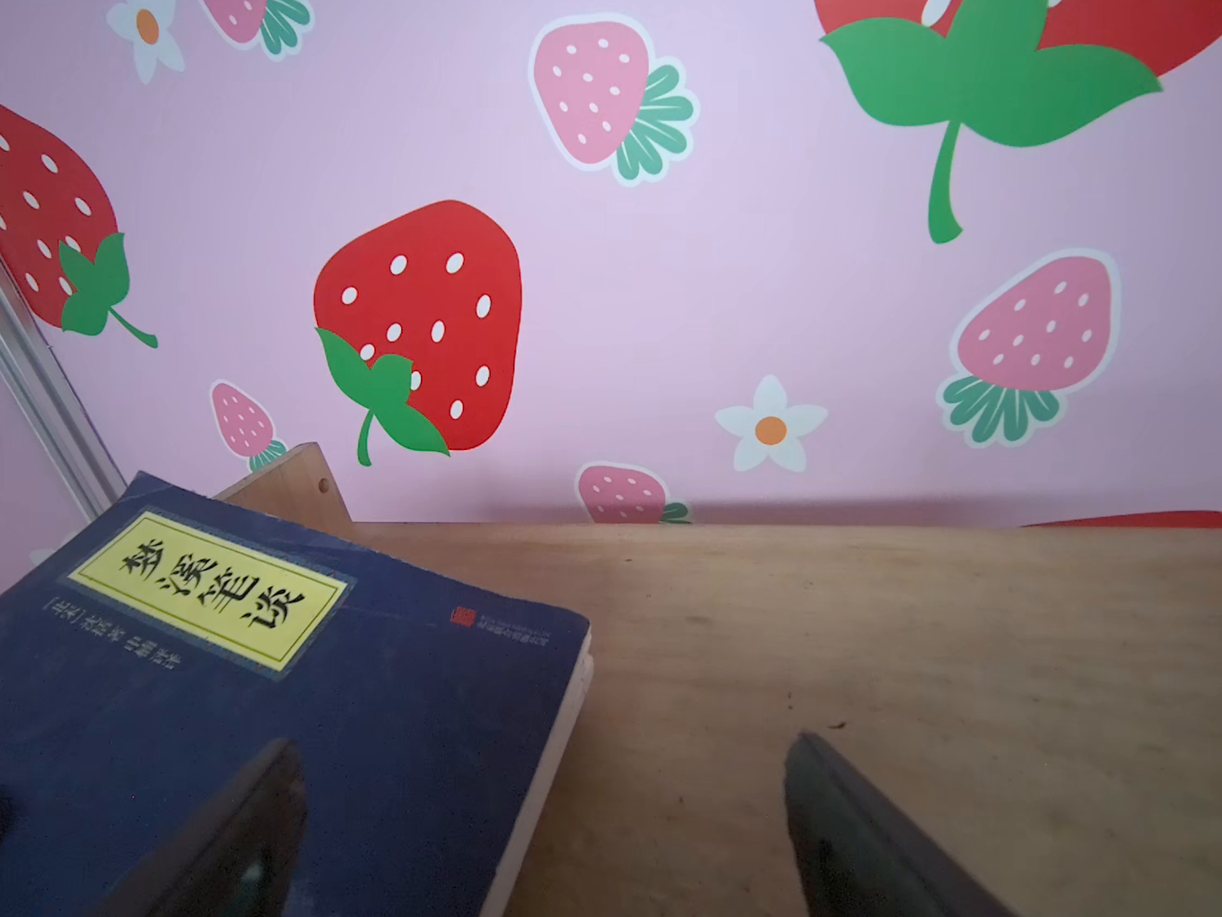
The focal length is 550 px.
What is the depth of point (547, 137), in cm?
32.6
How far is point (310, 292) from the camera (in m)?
0.425
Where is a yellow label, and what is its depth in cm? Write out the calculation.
Location: (219, 589)
Edges: (189, 632), (223, 539)
Size in pixels = sqrt((223 - 189)^2 + (632 - 539)^2) = 99 px
Physical size ≈ 3.0 cm
Depth = focal length * physical size / size in pixels = 550 * 3.0 / 99 = 16.7 cm
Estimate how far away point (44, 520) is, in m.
0.542
